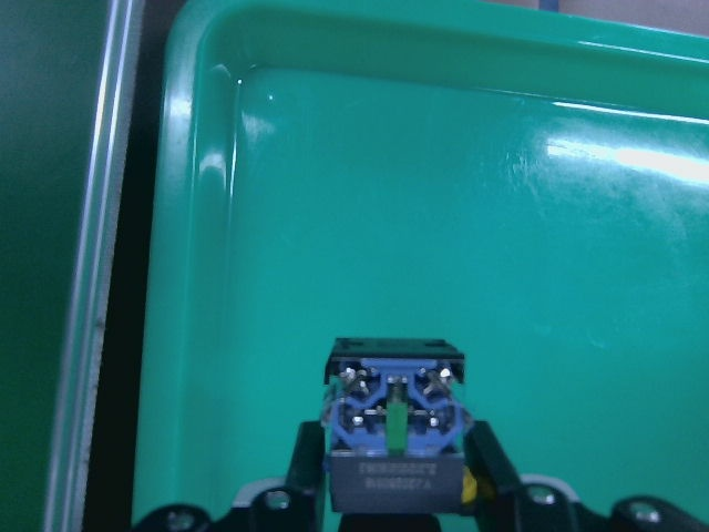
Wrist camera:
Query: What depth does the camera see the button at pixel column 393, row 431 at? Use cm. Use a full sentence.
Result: From the lens, the button at pixel column 393, row 431 is about 13.2 cm away.
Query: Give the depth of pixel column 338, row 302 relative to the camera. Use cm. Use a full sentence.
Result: Pixel column 338, row 302 lies at roughly 21.9 cm from the camera.
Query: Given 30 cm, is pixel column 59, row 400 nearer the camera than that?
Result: Yes.
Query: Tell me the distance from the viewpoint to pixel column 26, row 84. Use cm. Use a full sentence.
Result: The estimated depth of pixel column 26, row 84 from the camera is 13.9 cm.
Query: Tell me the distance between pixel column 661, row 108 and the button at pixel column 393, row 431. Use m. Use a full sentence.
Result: The distance of pixel column 661, row 108 from the button at pixel column 393, row 431 is about 0.217 m.
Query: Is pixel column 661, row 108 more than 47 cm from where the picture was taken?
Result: No.
